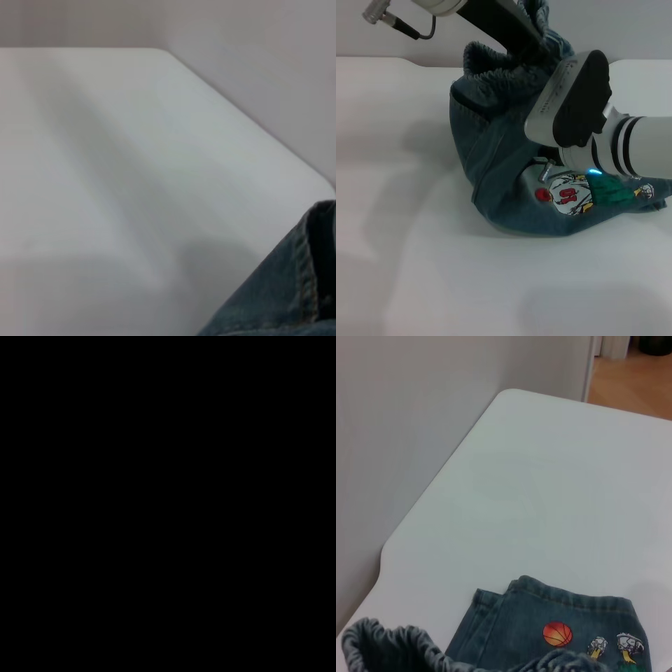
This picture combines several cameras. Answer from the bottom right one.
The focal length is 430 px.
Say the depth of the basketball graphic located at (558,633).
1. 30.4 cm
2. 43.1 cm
2
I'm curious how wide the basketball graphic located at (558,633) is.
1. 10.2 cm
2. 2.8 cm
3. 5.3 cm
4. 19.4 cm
2
